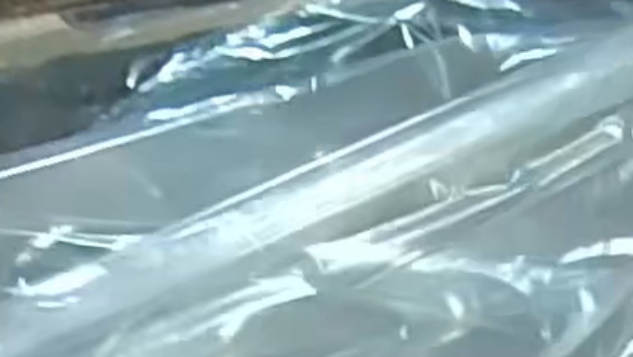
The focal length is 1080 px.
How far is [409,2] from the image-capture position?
1.542ft

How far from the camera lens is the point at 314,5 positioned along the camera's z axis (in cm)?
47.1

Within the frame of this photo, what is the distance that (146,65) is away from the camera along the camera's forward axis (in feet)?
1.470

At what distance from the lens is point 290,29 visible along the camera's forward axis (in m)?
0.463

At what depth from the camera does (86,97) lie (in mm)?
431

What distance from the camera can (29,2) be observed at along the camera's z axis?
477 millimetres

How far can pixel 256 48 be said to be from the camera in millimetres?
455

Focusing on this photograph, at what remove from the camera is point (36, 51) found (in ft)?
1.528

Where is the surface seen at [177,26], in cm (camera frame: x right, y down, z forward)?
(-6.0, -6.6, 46.1)

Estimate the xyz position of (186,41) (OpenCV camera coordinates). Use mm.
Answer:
(-56, -59, 460)

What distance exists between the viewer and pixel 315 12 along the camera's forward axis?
468mm

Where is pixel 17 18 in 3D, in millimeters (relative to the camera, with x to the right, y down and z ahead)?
(-136, -72, 481)
